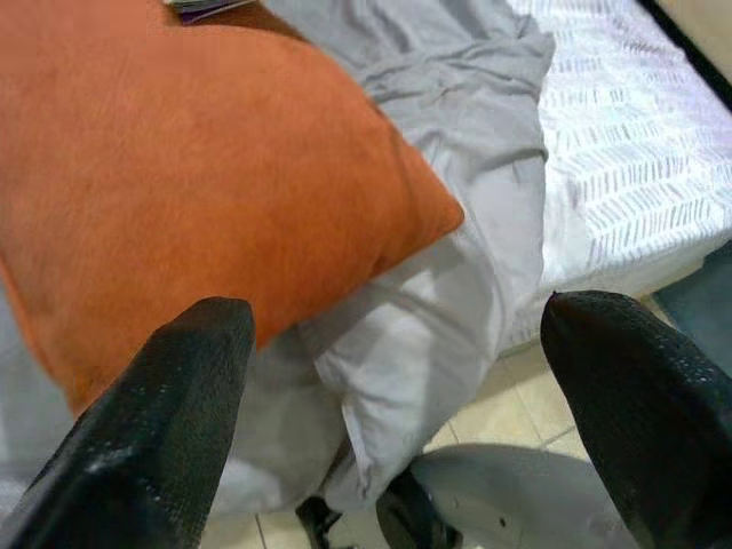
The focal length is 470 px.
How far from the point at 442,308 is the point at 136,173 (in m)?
0.21

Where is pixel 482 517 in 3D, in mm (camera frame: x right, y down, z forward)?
(88, 188, 355)

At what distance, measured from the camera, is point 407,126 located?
366 millimetres

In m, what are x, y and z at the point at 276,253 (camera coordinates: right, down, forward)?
(-0.040, -0.009, 0.204)

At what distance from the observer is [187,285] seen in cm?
18.7

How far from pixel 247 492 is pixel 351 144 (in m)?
0.30

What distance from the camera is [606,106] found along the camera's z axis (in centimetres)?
62.9

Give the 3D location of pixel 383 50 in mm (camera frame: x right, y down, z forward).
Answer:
(15, -209, 431)

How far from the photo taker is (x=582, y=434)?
87 millimetres

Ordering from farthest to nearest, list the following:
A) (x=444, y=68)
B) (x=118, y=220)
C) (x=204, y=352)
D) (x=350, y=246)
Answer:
(x=444, y=68) > (x=350, y=246) > (x=118, y=220) > (x=204, y=352)

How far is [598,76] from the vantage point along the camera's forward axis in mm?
657

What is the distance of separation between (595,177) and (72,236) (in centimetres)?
54.3

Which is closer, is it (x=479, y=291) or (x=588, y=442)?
(x=588, y=442)

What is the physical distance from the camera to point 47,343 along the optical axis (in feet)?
0.62

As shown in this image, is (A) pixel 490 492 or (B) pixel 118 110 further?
(A) pixel 490 492

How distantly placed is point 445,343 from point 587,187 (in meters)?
0.32

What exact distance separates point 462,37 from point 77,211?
1.414 ft

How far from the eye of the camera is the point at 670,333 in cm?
7.4

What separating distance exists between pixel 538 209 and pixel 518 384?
2.040 ft

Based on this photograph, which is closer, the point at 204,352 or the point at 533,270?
the point at 204,352

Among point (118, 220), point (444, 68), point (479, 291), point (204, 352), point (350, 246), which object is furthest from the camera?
point (444, 68)

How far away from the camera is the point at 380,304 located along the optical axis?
0.31 m

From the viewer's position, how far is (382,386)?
12.44 inches
